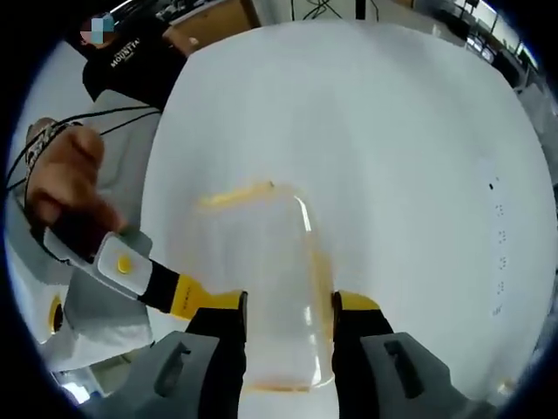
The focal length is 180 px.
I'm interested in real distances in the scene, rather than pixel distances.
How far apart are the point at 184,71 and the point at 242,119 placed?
321 mm

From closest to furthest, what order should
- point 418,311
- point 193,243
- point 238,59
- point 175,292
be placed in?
point 175,292, point 418,311, point 193,243, point 238,59

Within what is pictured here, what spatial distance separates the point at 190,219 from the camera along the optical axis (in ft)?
0.749

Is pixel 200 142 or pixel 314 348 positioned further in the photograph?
pixel 200 142

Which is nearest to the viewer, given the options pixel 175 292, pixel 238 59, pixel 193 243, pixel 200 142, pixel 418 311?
pixel 175 292

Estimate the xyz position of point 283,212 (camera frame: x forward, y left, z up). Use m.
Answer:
(0.205, 0.002, 0.000)

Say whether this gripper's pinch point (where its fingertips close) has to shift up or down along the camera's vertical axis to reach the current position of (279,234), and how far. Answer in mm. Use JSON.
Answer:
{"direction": "up", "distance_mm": 31}

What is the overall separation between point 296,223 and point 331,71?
0.828ft

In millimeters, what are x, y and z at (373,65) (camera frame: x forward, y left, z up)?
(219, -155, 259)

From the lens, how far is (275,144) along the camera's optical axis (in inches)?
8.71

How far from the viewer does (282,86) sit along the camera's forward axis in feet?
0.784

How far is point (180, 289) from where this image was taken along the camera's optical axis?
0.078m

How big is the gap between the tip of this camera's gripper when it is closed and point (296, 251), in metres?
0.069

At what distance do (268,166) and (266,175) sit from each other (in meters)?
0.013

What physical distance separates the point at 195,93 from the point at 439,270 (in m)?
0.491

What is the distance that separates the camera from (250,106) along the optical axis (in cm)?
24.2

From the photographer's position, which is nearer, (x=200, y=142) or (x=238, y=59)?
(x=200, y=142)

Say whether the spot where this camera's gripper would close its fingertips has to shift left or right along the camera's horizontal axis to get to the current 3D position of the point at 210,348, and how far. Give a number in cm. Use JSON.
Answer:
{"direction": "left", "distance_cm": 3.9}

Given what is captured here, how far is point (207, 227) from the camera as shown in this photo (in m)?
0.221

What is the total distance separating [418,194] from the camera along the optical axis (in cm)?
17.7

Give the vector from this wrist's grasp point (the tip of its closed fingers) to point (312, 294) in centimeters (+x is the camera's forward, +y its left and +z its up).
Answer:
(5.6, -1.8, -3.3)

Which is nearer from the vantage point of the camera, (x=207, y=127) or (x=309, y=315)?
(x=309, y=315)

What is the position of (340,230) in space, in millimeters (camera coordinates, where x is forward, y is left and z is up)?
(190, -58, -20)

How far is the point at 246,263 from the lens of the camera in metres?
0.203

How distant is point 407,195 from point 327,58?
26.7 cm

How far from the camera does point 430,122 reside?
0.186 meters

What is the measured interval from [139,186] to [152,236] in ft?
0.367
